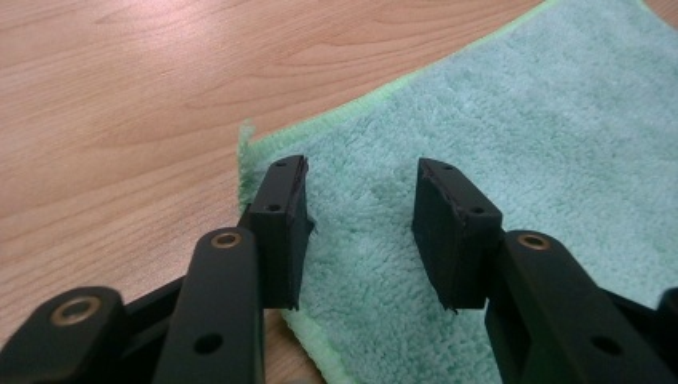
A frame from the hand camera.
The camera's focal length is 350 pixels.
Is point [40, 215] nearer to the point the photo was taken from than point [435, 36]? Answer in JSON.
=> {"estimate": true}
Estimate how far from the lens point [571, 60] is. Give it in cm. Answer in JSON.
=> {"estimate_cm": 16.3}
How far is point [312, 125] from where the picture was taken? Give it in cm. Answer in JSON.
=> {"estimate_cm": 11.8}
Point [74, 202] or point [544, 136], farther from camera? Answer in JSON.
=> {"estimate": "point [544, 136]"}
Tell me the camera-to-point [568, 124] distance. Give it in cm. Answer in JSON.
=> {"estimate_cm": 13.9}
